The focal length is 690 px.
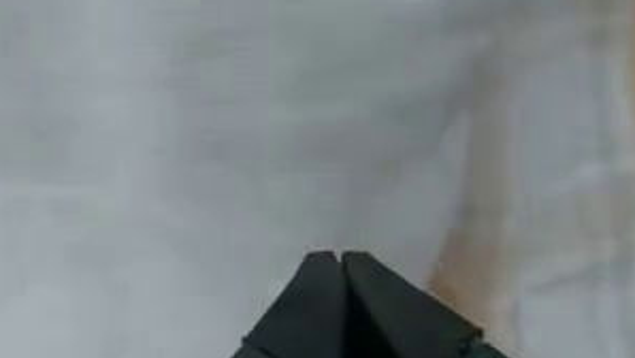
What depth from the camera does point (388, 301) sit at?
86 mm

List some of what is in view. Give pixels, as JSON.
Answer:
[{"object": "white cloth", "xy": [224, 105]}]

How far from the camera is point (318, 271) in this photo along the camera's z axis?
9.6 centimetres

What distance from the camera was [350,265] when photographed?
9.9 centimetres

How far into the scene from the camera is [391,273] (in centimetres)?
9.6

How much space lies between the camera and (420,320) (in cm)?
8.0

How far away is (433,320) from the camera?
80 mm
